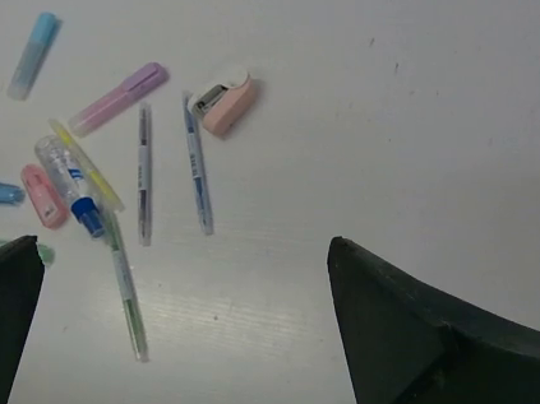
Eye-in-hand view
how far sideways is the grey pen at (144, 125) from the tool tip
Use cm. No need to be exact.
left 6 cm
The grey pen at (144, 125): still ahead of the fingertips after they advance 12 cm in the direction they face?
yes
